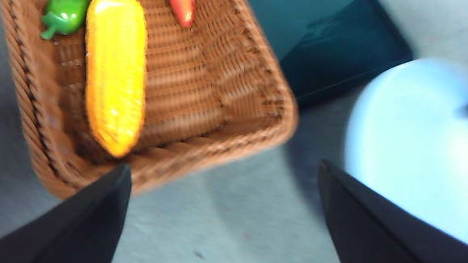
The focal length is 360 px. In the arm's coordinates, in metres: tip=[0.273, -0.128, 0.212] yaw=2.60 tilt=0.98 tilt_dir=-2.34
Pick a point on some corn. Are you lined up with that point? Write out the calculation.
Corn: pixel (116, 72)
Where the gripper would land if it went straight down: (146, 258)
Gap right in the image ~ -0.045 m
Gap up in the image ~ 0.116 m
Image right, in the arm's axes = (cos(yaw), sin(yaw)) = (cos(2.60), sin(2.60)) = (-0.857, 0.516)
Image up, in the arm's axes = (-sin(yaw), cos(yaw)) = (-0.516, -0.857)
Move = gap right * image right + gap up * image up = -0.045 * (-0.857, 0.516) + 0.116 * (-0.516, -0.857) = (-0.021, -0.123) m
New position = tip + move = (0.273, -0.128) + (-0.021, -0.123) = (0.252, -0.251) m
Length of the move = sqrt((-0.021)**2 + (-0.123)**2) = 0.125 m
Lined up (within 0.02 m)? 0.125 >= 0.02, so no
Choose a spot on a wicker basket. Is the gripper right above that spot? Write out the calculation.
Wicker basket: pixel (248, 71)
Where the gripper would land if it went straight down: (146, 258)
Gap right in the image ~ 0.066 m
Gap up in the image ~ 0.148 m
Image right, in the arm's axes = (cos(yaw), sin(yaw)) = (cos(2.60), sin(2.60)) = (-0.857, 0.516)
Image up, in the arm's axes = (-sin(yaw), cos(yaw)) = (-0.516, -0.857)
Move = gap right * image right + gap up * image up = 0.066 * (-0.857, 0.516) + 0.148 * (-0.516, -0.857) = (-0.133, -0.093) m
New position = tip + move = (0.273, -0.128) + (-0.133, -0.093) = (0.140, -0.221) m
Length of the move = sqrt((-0.133)**2 + (-0.093)**2) = 0.162 m
Lined up (within 0.02 m)? 0.162 >= 0.02, so no
